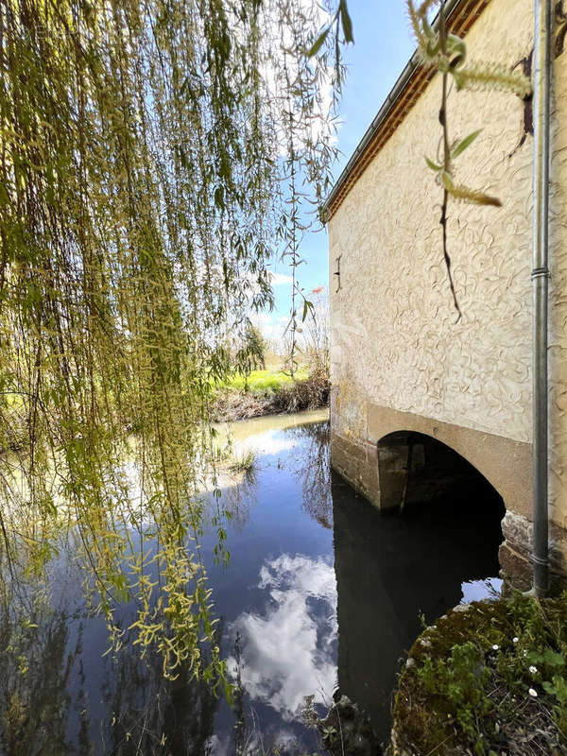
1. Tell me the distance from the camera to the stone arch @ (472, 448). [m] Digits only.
4.50
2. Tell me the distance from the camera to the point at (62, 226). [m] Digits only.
2.37
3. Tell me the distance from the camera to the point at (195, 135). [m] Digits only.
2.77
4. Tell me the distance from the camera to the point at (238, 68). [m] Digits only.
2.52
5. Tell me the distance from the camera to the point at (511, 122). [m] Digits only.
3.84
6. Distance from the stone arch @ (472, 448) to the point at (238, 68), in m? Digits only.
4.15
